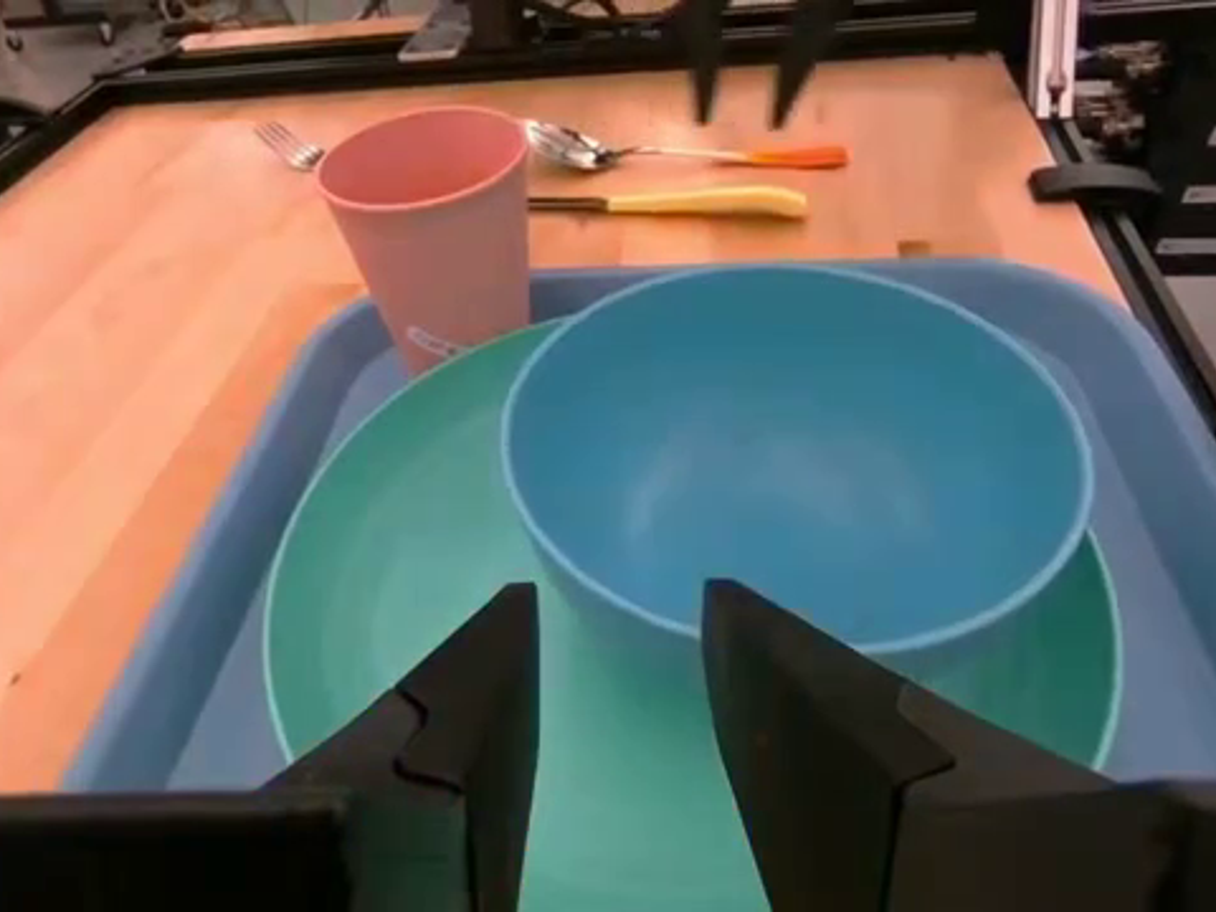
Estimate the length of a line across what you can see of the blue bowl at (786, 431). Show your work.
Real span ≈ 14.2 cm
Edge pixels: (506, 423), (1091, 500)
Span in the image = sqrt((1091 - 506)^2 + (500 - 423)^2) = 590 px
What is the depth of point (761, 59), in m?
0.589
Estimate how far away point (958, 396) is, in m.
0.232
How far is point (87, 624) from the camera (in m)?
0.307
